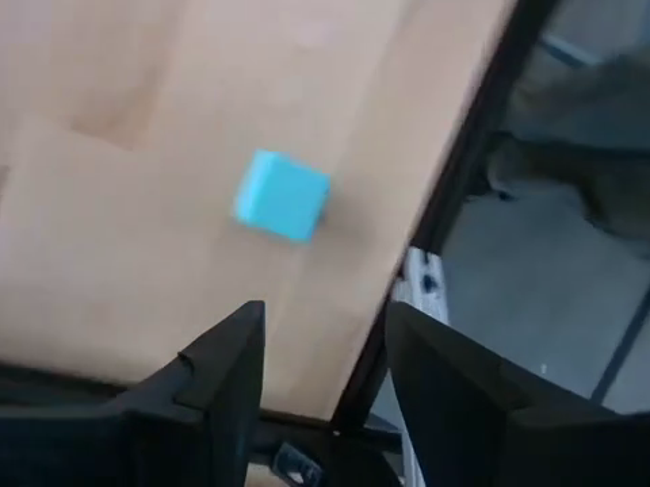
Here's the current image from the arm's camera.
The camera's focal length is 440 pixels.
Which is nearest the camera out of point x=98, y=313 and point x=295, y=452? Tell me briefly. Point x=98, y=313 is closest.
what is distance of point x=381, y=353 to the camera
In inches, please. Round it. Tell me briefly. About 10in.
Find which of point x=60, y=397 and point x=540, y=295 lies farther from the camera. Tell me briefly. Point x=540, y=295 sits farther back.
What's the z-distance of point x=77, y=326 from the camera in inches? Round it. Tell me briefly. Its depth is about 8in.
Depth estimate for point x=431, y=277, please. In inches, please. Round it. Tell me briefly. About 9in.
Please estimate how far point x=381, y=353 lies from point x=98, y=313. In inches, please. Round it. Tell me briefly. Looks like 6in.
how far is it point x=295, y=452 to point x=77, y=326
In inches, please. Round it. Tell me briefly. Close to 5in.
